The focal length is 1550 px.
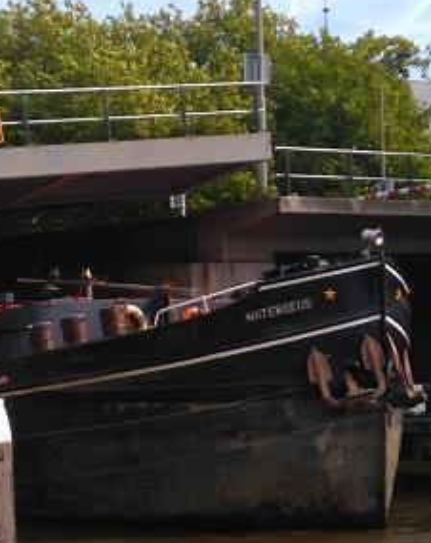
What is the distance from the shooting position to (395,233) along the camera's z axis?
30.9m

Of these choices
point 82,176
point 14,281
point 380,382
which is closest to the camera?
point 380,382

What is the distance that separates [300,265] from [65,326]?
3.59m

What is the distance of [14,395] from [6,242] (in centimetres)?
1081

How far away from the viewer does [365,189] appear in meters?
50.5

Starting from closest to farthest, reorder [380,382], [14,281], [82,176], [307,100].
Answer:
[380,382]
[82,176]
[14,281]
[307,100]

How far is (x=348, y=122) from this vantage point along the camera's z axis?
54.5 meters

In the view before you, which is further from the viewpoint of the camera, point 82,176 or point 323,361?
point 82,176

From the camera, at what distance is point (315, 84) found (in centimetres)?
5487

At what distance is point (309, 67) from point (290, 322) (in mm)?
36808

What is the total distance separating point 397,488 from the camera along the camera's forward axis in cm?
2530

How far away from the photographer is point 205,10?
5982cm

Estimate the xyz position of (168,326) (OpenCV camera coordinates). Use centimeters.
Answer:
(-60, 71, 1993)

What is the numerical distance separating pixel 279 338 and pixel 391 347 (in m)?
1.40

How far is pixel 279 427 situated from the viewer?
19479 millimetres

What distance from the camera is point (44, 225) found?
42418 millimetres

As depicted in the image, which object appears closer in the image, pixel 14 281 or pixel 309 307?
pixel 309 307

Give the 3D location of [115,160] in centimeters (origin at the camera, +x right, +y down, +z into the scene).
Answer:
(-160, -177, 2477)

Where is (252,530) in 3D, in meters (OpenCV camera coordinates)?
(0.46, 3.27, 19.93)

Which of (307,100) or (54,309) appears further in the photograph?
(307,100)

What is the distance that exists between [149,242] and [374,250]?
930 centimetres

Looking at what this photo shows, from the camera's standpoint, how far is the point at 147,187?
94.9ft

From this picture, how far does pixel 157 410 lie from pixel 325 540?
2.67 meters
